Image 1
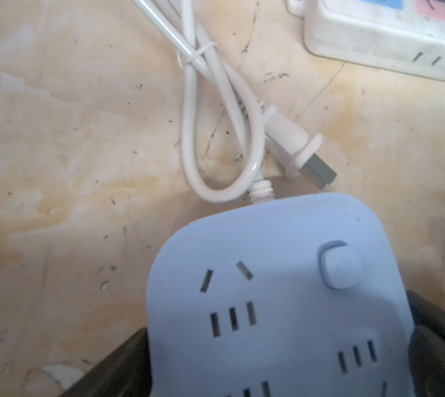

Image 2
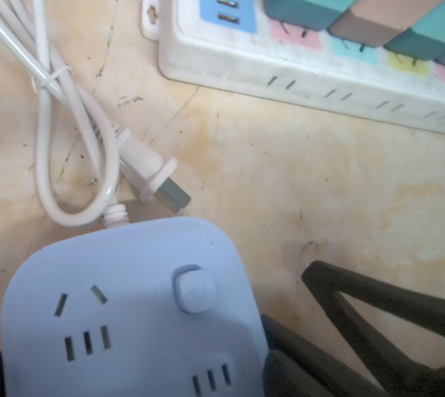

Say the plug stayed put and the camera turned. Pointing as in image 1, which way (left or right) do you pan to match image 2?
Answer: right
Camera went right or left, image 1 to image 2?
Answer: right
